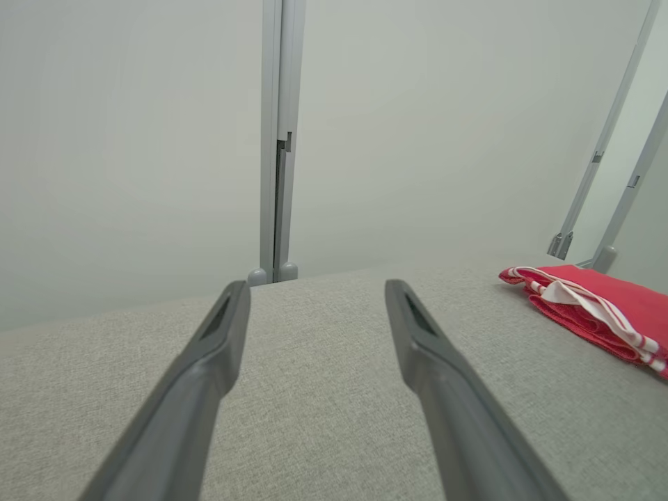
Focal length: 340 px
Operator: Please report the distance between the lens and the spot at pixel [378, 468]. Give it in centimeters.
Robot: 19.1 centimeters from the camera.
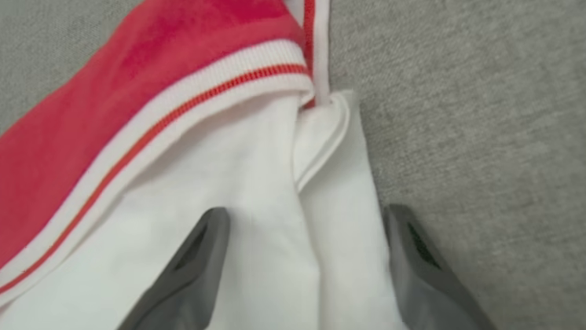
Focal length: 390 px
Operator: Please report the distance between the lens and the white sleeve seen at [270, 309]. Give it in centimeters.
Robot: 9.0 centimeters from the camera.
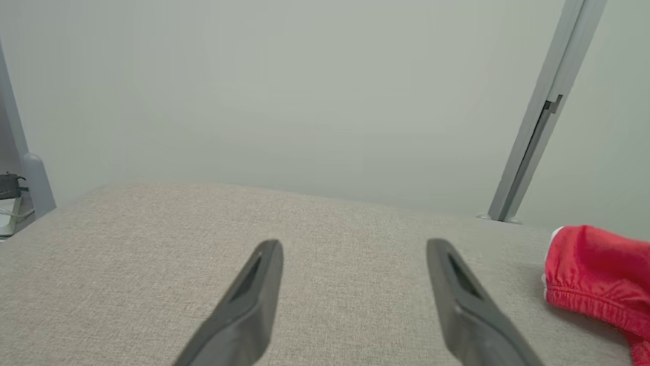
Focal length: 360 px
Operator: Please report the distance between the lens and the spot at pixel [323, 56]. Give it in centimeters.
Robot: 65.6 centimeters from the camera.
